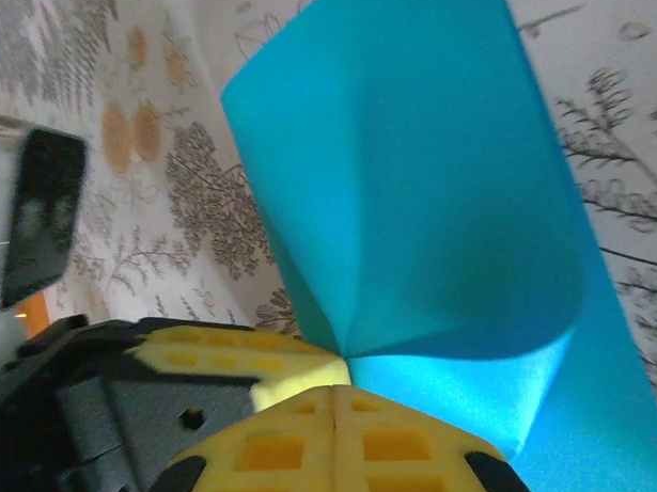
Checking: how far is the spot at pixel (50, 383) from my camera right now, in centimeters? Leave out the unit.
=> 10.3
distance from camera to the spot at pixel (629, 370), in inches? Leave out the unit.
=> 3.2
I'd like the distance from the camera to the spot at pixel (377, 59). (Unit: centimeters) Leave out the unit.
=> 11.0
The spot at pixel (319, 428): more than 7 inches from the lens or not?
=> Nope
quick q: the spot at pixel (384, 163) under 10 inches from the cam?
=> Yep
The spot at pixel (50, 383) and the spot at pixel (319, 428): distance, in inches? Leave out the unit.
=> 3.0
